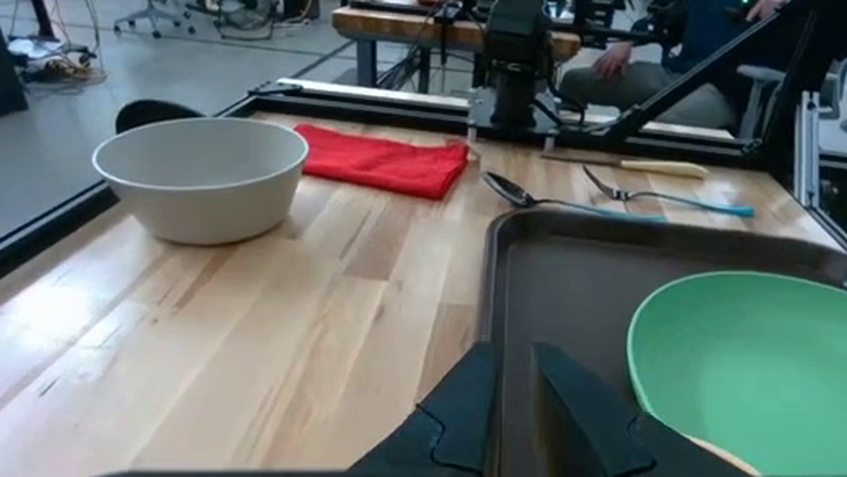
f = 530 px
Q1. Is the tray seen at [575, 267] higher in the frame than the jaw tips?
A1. yes

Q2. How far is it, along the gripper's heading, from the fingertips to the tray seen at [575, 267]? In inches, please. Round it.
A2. about 14 inches

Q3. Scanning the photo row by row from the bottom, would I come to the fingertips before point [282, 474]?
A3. no

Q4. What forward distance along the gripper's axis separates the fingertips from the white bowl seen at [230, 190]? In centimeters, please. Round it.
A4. about 31 centimeters

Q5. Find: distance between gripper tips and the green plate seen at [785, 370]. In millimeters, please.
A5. about 341 millimeters

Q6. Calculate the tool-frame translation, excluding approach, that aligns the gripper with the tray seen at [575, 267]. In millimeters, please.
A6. right 82 millimeters, down 98 millimeters

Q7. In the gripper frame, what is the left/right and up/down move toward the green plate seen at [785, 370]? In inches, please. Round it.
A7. right 8 inches, down 5 inches

